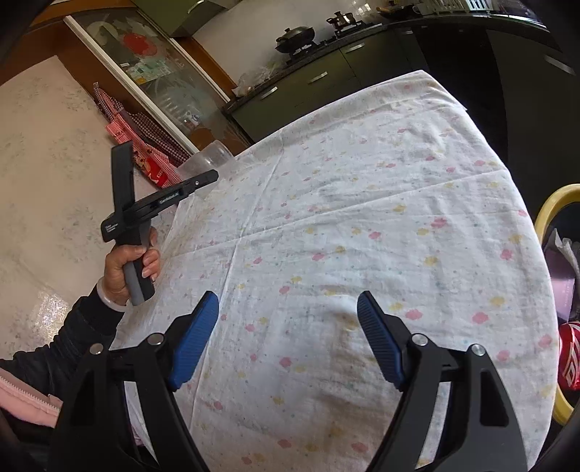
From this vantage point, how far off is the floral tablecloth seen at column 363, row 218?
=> I'd say 17.4cm.
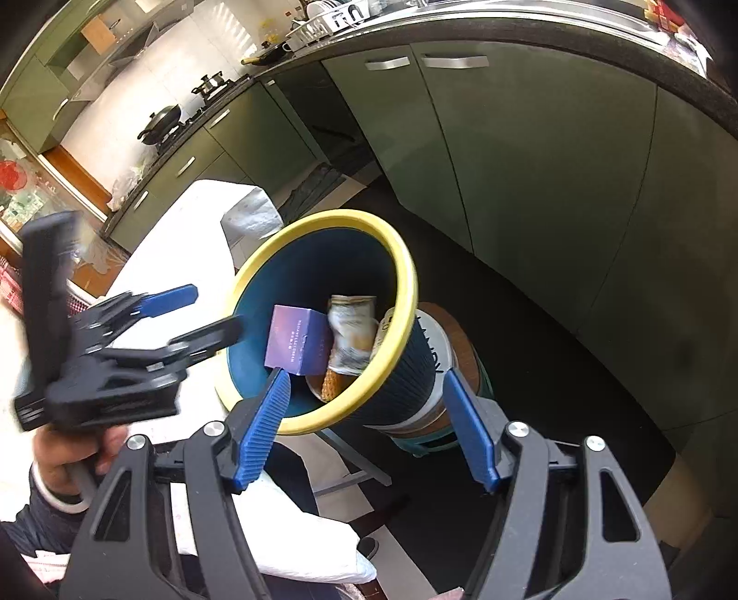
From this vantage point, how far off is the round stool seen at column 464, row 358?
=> I'd say 47.6cm.
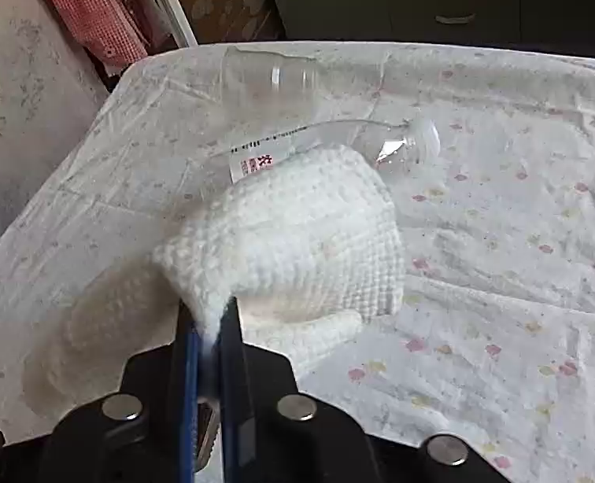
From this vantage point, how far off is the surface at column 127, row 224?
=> I'd say 41.4cm.
